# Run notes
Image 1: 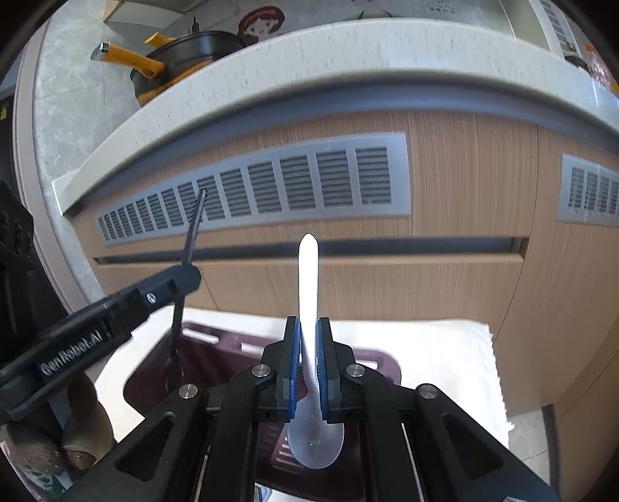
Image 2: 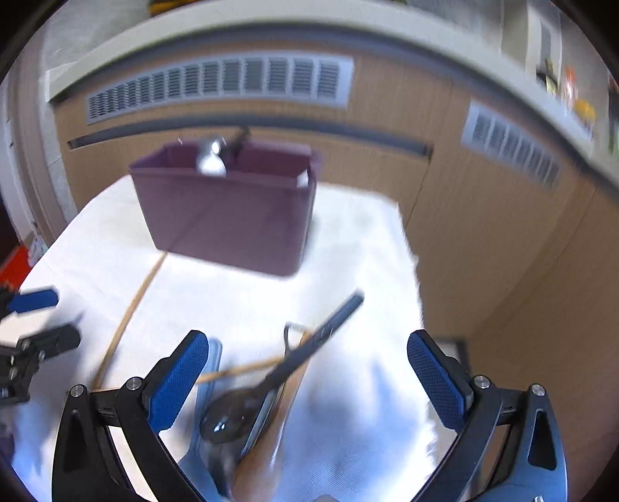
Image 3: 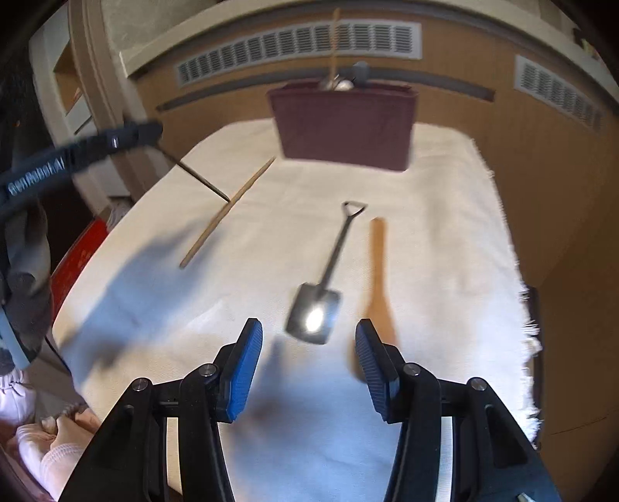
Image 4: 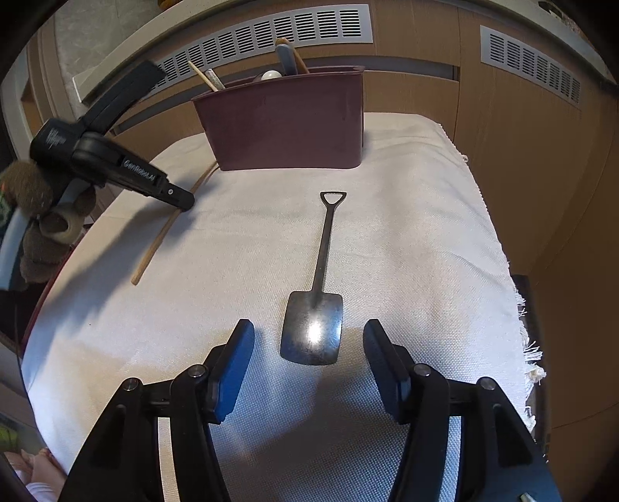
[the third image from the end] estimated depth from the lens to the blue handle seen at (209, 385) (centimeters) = 14.7
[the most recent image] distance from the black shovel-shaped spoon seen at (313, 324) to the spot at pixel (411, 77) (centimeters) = 41.6
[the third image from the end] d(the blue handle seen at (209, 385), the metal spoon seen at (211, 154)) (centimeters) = 21.7
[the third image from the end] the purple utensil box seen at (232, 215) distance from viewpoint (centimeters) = 18.7
